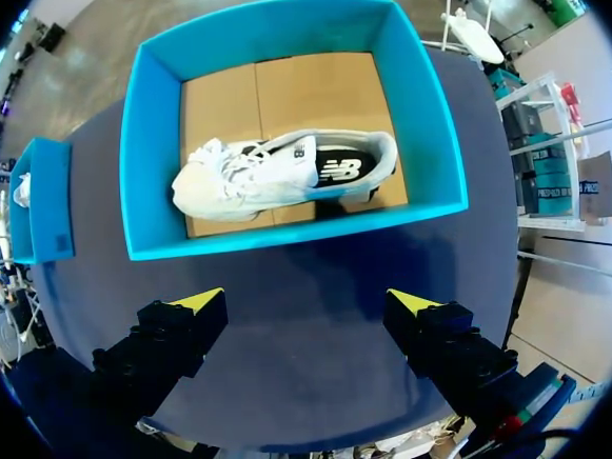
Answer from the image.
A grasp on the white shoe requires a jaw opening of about 0.073 m.
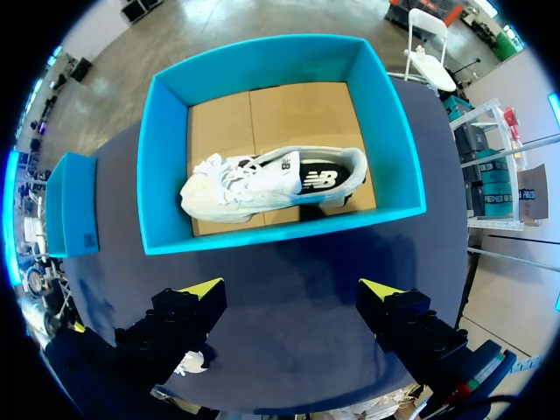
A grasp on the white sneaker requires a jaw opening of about 0.073 m.
